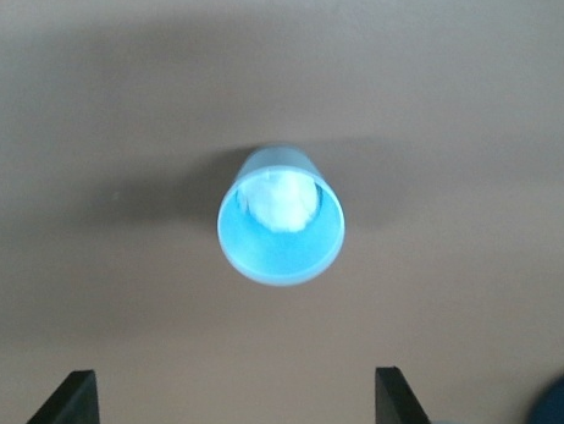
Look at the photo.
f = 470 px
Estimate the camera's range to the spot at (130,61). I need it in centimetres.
32.0 centimetres from the camera.
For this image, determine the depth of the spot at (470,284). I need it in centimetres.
Roughly 40.1 centimetres from the viewpoint.
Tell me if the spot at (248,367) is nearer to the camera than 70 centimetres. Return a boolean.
true
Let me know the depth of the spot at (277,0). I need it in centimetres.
Approximately 30.5 centimetres.
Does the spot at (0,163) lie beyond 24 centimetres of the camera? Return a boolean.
true
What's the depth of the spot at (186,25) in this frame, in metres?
Estimated at 0.310 metres.
